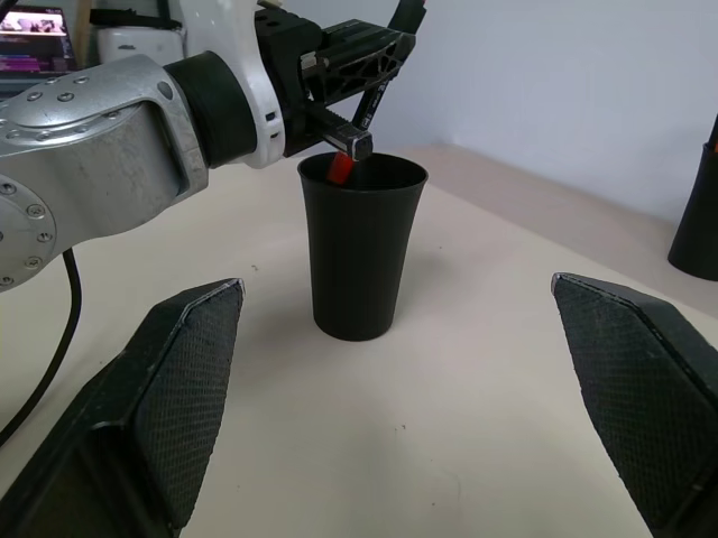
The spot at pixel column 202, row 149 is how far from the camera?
Approximately 7.1 inches
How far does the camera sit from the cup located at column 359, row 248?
Approximately 10.1 inches
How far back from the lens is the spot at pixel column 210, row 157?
Approximately 7.3 inches
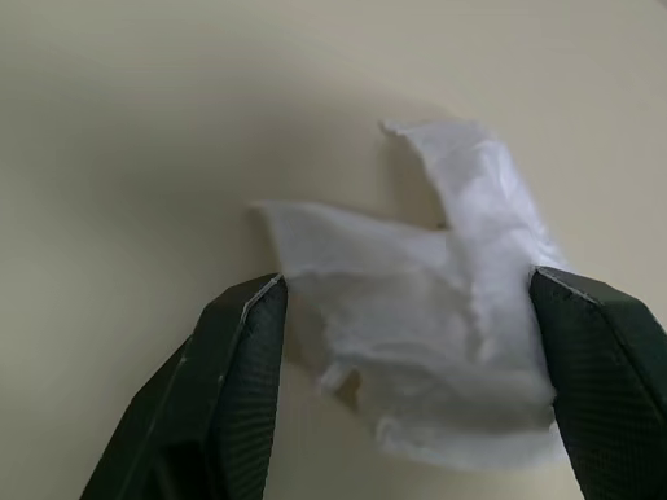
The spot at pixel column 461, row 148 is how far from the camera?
Approximately 4.6 inches
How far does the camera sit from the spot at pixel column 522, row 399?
Approximately 3.2 inches
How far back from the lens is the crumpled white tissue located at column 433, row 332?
Approximately 3.4 inches
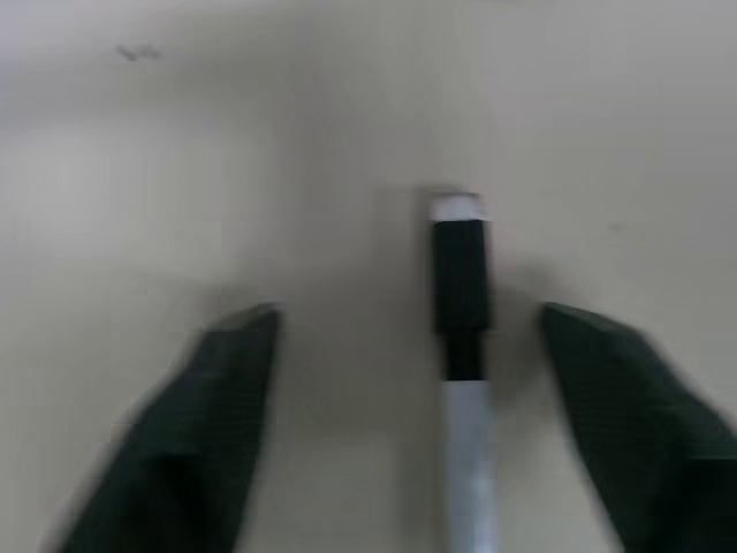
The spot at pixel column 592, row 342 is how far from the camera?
Approximately 3.1 inches
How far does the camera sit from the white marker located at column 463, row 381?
Approximately 3.6 inches
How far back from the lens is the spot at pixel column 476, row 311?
Approximately 3.7 inches
